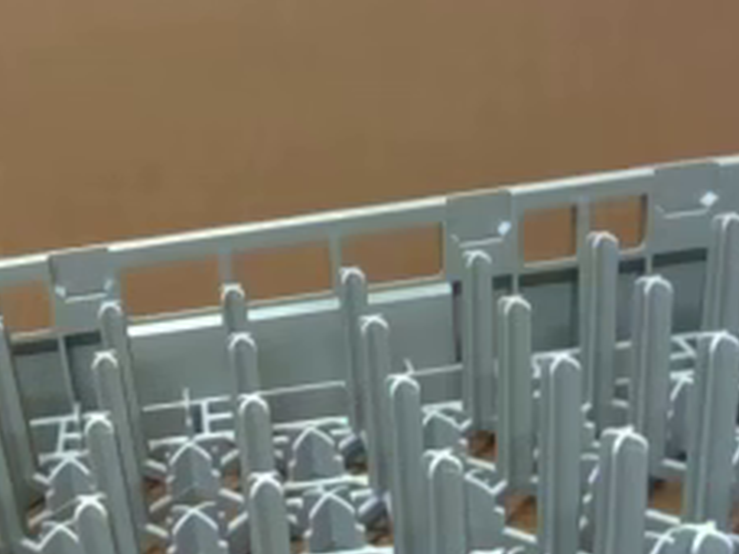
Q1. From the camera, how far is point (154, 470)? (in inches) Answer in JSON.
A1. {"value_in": 18.6}

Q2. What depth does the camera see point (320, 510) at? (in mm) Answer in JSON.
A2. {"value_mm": 425}

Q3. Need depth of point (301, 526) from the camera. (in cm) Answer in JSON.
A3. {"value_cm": 43.8}

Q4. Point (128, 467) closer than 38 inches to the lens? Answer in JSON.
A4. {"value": true}

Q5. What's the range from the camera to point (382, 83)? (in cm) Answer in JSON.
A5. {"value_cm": 58.8}

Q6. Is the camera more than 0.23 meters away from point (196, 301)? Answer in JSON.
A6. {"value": true}

